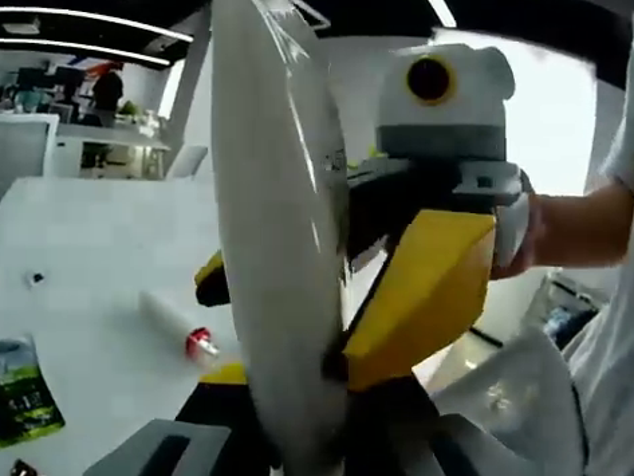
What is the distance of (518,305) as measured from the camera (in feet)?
6.347

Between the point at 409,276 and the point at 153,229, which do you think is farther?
the point at 153,229

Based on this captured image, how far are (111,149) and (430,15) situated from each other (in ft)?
14.895

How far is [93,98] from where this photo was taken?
8.666ft

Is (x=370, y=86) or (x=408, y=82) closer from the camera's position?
(x=408, y=82)

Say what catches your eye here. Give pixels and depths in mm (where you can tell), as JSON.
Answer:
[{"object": "table", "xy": [89, 264], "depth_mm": 411}, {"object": "white tube", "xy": [279, 238]}]

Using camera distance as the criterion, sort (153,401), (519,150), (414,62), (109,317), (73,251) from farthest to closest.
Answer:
(519,150)
(73,251)
(109,317)
(153,401)
(414,62)

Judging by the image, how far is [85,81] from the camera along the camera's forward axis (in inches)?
110.11

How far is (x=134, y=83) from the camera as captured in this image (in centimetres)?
418.2

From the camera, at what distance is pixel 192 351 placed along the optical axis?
33.2cm

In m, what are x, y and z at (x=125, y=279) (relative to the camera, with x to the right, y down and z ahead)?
(-0.345, 0.080, 0.426)

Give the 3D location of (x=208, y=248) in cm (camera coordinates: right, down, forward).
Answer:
(-26.4, 2.8, 65.9)

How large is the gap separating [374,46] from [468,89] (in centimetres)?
328.4

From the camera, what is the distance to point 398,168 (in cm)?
13.6

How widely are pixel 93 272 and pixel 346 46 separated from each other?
3.454m

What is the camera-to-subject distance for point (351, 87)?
2832 millimetres

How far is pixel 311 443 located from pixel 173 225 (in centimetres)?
76.7

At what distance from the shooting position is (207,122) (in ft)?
8.548
